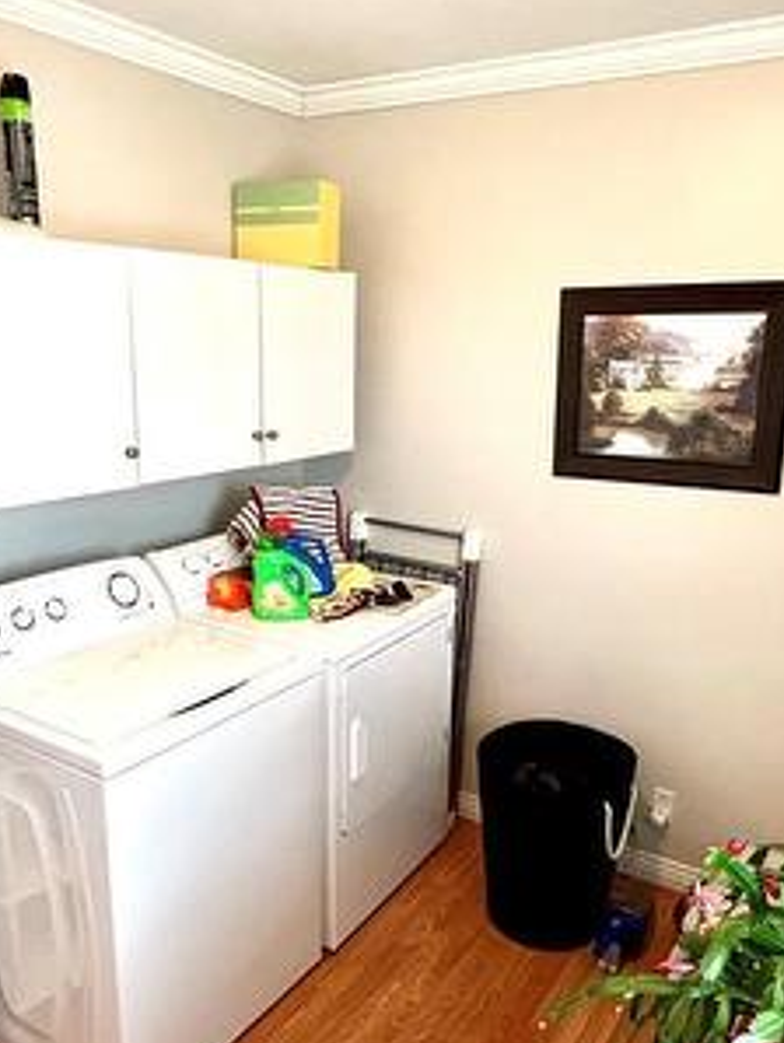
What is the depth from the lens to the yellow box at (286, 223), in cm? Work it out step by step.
Edge pixels: (230, 223), (341, 223)
Real size parallel to the image plane: about 33.2 cm
Size in pixels = 341 - 230 = 111 px
Focal length: about 860 px
Depth = focal length * real size / size in pixels = 860 * 33.2 / 111 = 257.2 cm
